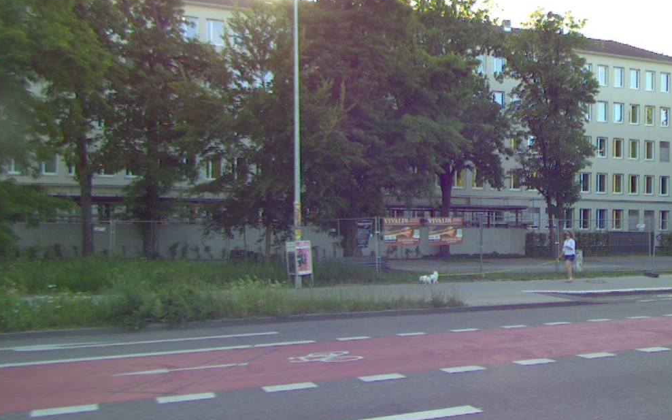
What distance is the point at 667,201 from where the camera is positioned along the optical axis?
61046 millimetres

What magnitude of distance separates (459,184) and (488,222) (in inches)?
162

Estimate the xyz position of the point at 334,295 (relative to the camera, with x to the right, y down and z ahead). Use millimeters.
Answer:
(9, 1701, 14078)

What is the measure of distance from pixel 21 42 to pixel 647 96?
56.8m

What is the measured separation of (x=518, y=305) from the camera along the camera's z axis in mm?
14401

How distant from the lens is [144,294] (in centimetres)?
1272

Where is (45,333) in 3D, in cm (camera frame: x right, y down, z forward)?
(-454, 190, 1144)

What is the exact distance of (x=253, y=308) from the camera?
44.3 feet

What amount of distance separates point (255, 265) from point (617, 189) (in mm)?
50078

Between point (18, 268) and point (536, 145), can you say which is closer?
point (18, 268)

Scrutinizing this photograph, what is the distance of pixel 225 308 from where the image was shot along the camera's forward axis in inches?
518

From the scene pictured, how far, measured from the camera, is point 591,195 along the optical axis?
58987 millimetres

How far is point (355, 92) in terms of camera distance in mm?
26018

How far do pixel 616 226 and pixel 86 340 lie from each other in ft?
152

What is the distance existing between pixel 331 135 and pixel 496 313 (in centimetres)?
1090

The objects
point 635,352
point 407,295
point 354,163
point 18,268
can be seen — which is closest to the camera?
point 635,352

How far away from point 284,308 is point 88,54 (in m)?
10.3

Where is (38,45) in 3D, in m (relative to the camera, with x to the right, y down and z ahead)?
(-7.59, -4.10, 18.86)

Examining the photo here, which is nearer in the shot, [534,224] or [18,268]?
[18,268]

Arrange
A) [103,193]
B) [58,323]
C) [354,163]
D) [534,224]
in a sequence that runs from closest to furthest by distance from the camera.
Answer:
[58,323], [354,163], [103,193], [534,224]

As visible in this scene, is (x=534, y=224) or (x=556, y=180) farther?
(x=534, y=224)

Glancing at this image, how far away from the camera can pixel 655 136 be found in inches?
2399

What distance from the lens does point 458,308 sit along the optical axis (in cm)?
1414
